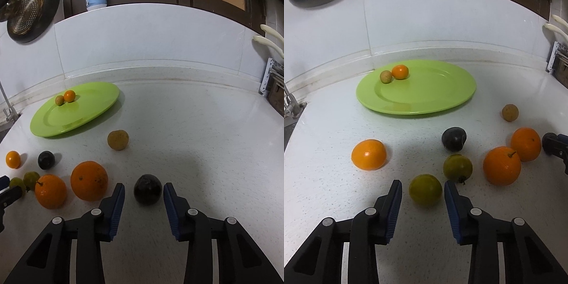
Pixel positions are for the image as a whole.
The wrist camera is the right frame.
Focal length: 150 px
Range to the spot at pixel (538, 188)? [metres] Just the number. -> 0.129
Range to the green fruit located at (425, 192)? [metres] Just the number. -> 0.115
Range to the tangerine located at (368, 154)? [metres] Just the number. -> 0.135
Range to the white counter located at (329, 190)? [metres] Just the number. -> 0.133
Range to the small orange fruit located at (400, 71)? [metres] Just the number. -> 0.265
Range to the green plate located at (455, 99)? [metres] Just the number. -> 0.211
